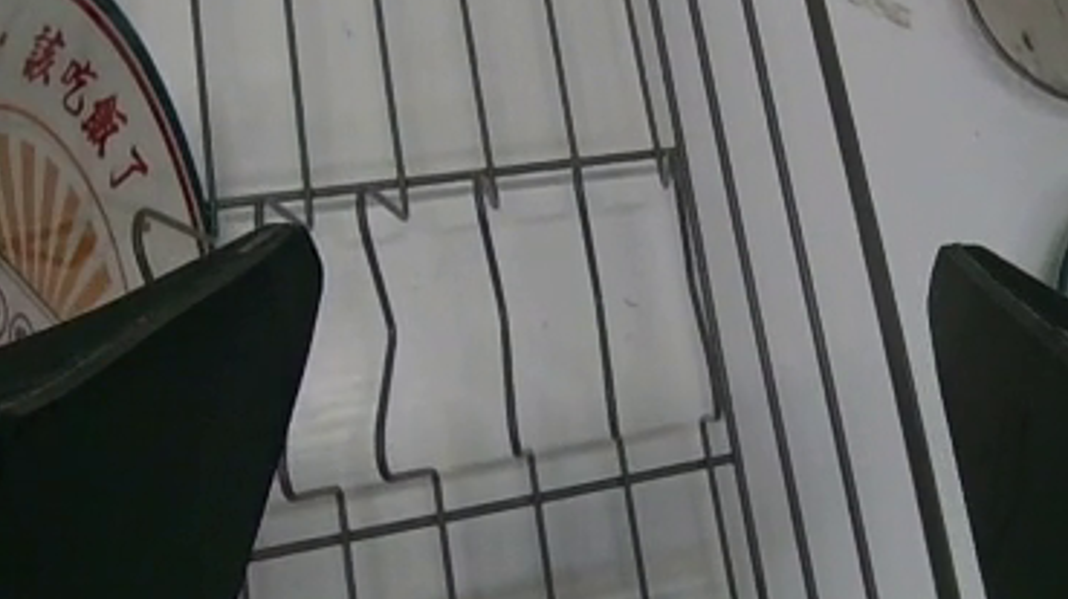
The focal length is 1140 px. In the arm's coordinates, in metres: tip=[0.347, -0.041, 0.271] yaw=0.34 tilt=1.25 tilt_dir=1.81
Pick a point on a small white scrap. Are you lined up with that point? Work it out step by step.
Small white scrap: pixel (887, 7)
Going straight down, the gripper lands at: (423, 432)
Offset right in the image ≈ 0.180 m
Offset up in the image ≈ 0.183 m
Image right, in the arm's axes = (cos(yaw), sin(yaw)) = (cos(0.34), sin(0.34)) = (0.943, 0.333)
Image up, in the arm's axes = (-sin(yaw), cos(yaw)) = (-0.333, 0.943)
Move = offset right × image right + offset up × image up = 0.180 × (0.943, 0.333) + 0.183 × (-0.333, 0.943) = (0.109, 0.233) m
Target = tip + move = (0.347, -0.041) + (0.109, 0.233) = (0.456, 0.192) m
Length of the move = √(0.109² + 0.233²) = 0.257 m
Lined up (within 0.02 m)? 0.257 ≥ 0.02, so no
